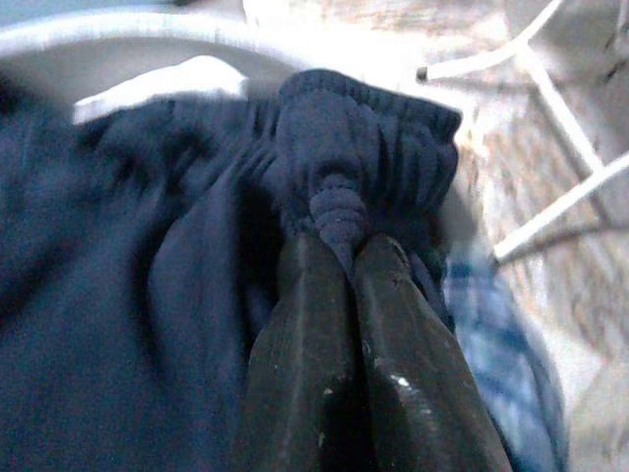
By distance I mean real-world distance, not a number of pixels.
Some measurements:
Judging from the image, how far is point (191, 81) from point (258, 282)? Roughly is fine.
~16 cm
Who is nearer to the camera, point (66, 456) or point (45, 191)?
Point (66, 456)
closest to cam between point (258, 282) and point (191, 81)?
Point (258, 282)
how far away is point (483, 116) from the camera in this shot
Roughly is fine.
~96 cm
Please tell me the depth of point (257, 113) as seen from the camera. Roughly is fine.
~13 cm
